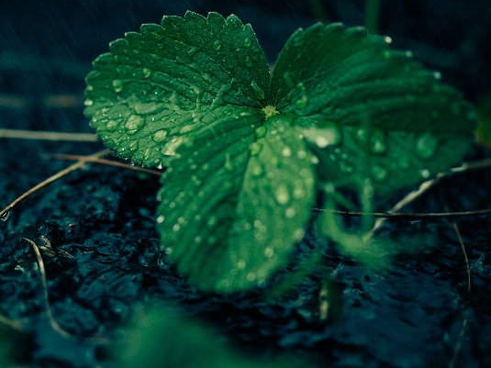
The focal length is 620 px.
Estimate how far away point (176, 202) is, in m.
0.117
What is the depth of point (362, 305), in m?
0.120
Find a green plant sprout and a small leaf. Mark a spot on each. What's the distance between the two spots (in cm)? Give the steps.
Green plant sprout: pixel (266, 132), depth ≈ 12.6 cm
Small leaf: pixel (368, 108), depth ≈ 12.1 cm
Difference across the image ≈ 2.0 cm
Depth difference = 12.6 − 12.1 = 0.5 cm
Straight-line distance = √(difference across the image² + depth difference²) = √(2.0² + 0.5²) = 2.1 cm
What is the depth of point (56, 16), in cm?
24.9
